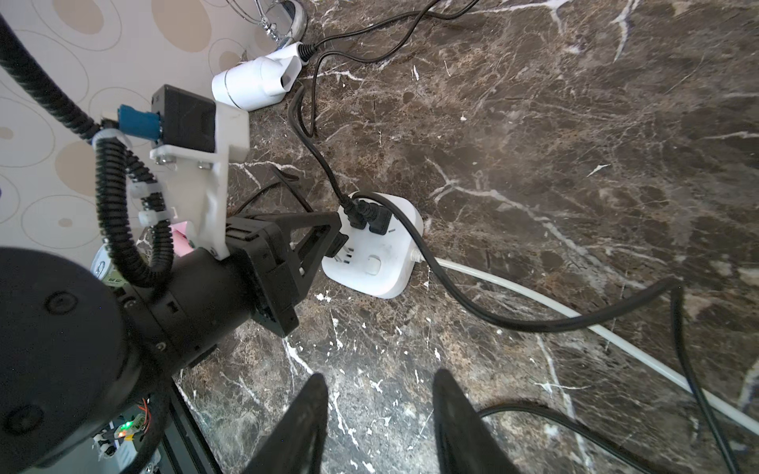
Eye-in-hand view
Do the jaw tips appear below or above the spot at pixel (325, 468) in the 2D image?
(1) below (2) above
2
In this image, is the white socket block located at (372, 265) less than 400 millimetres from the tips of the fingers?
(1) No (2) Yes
2
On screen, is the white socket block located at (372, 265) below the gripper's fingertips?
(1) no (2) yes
1
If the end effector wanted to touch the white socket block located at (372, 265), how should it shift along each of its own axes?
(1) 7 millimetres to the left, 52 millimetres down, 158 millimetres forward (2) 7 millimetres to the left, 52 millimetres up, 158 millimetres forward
1
